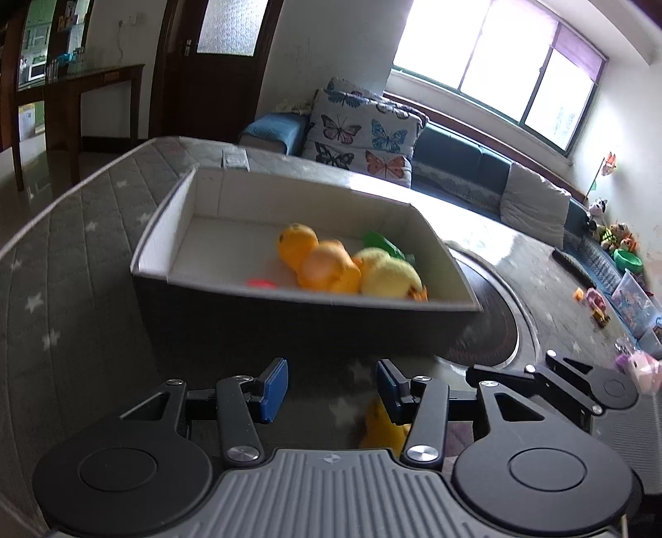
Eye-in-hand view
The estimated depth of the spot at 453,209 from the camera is 0.627 m.
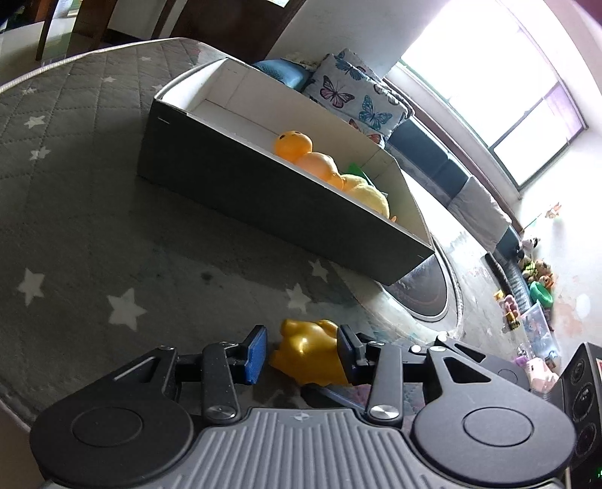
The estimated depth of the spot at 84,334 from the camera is 0.115 m.
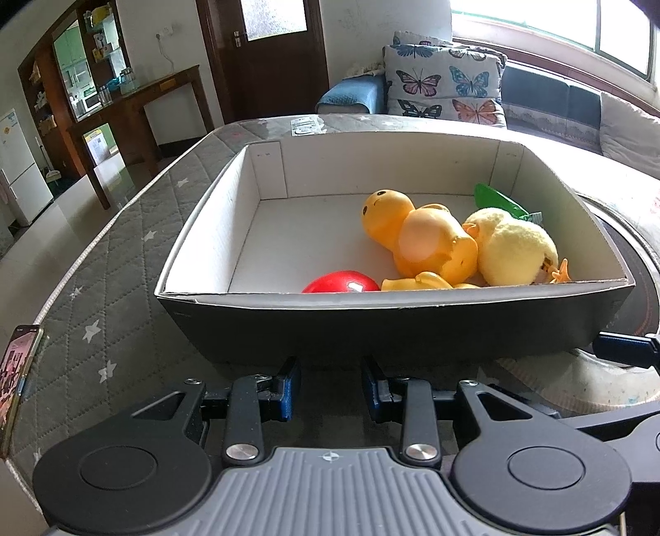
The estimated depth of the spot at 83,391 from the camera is 0.182 m.
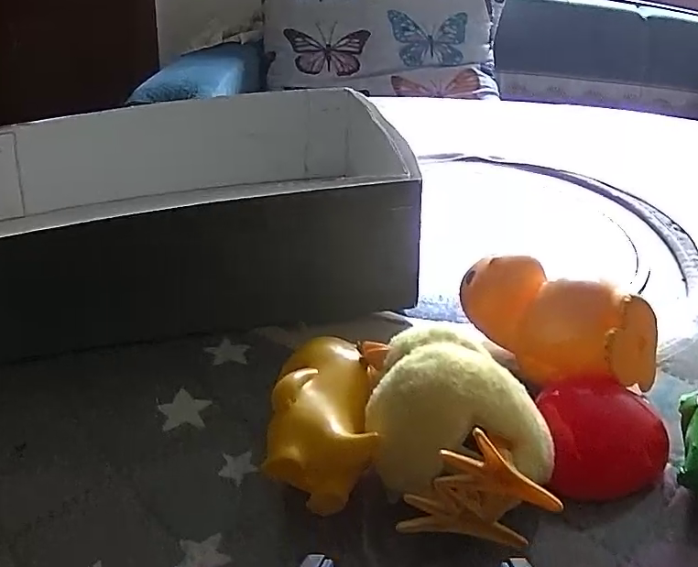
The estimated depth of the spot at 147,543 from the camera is 0.216 m.
